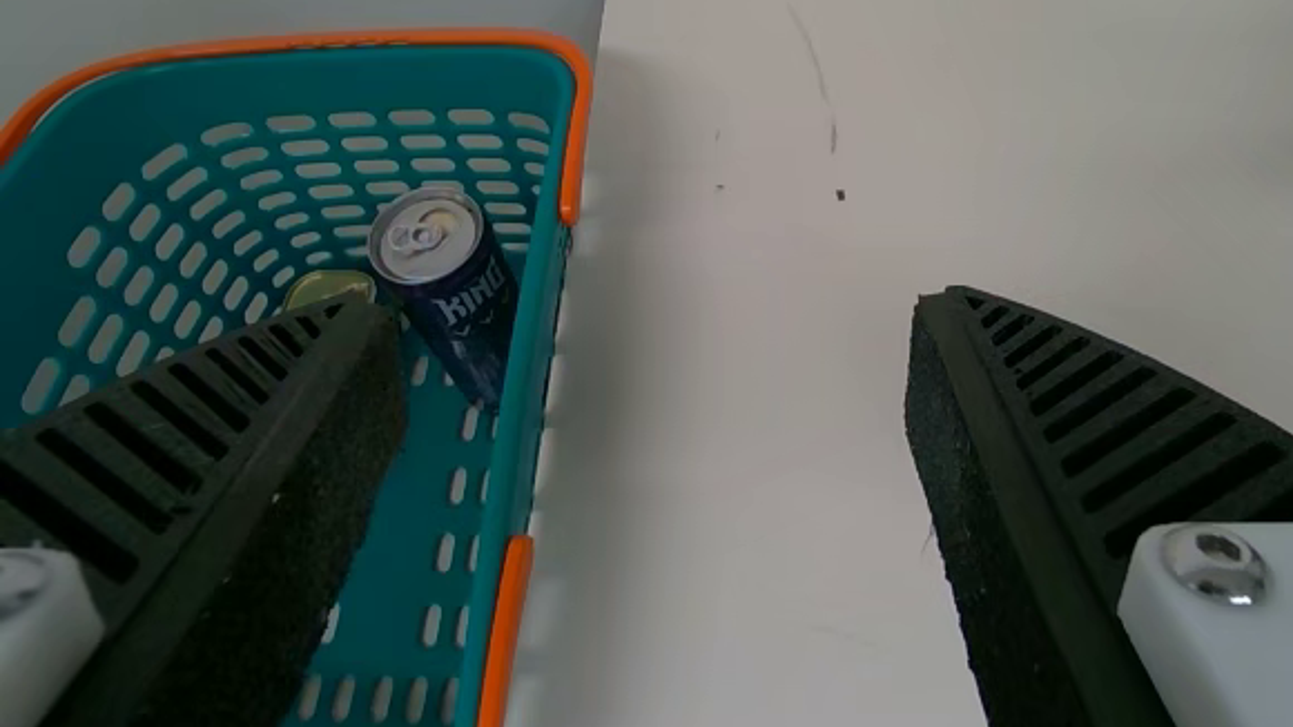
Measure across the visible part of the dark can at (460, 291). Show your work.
Actual size ~ 5.2 cm
Edges: (415, 325), (505, 259)
Apparent size = sqrt((505 - 415)**2 + (325 - 259)**2) = 112 px
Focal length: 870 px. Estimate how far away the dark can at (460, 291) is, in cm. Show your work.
Distance = focal length * actual size / apparent size = 870 * 5.2 / 112 = 40.4 cm
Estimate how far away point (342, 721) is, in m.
0.433
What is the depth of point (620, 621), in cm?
32.0
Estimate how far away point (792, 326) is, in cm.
38.2
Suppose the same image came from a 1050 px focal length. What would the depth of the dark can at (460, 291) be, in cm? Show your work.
Distance = focal length * actual size / apparent size = 1050 * 5.2 / 112 = 48.8 cm
